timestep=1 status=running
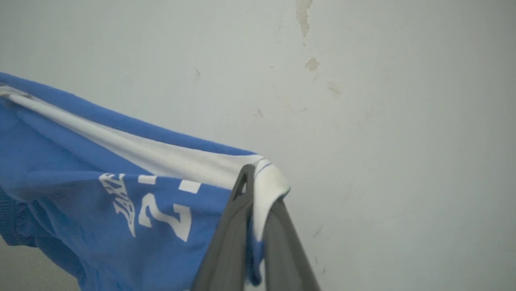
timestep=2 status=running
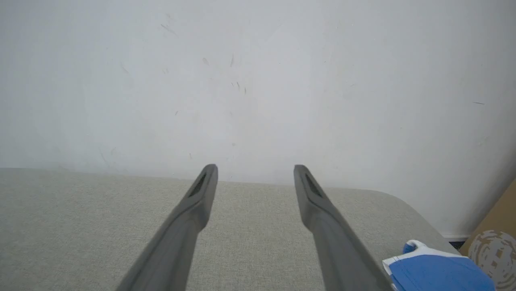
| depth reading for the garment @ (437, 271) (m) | 0.24 |
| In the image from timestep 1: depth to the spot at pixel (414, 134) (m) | 0.26 |
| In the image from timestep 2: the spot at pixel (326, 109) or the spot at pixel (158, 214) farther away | spot at pixel (326, 109) |
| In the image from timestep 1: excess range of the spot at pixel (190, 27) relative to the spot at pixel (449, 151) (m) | 0.09 |
